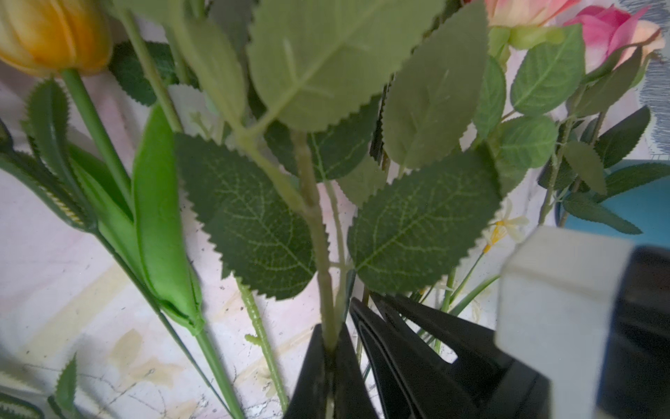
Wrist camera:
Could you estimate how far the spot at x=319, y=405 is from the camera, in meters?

0.060 m.

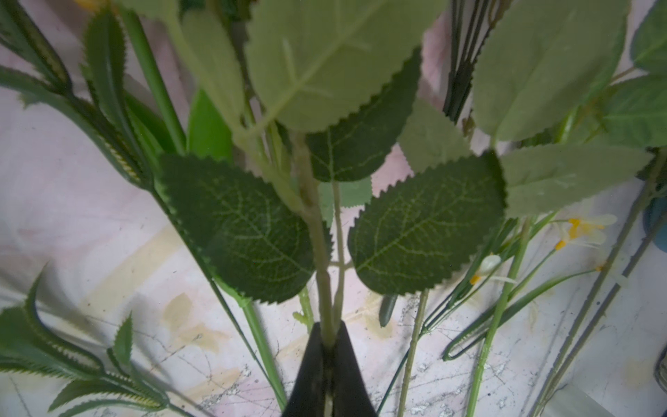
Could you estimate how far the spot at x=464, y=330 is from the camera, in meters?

0.186 m.

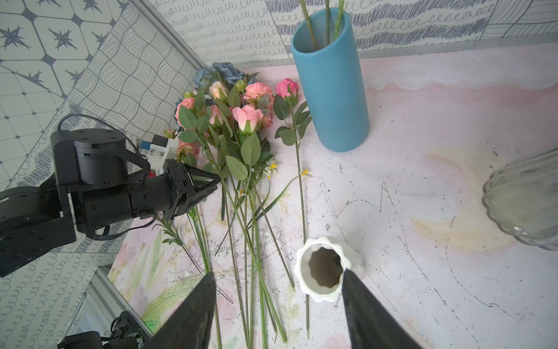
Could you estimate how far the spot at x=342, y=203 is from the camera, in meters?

0.362 m.

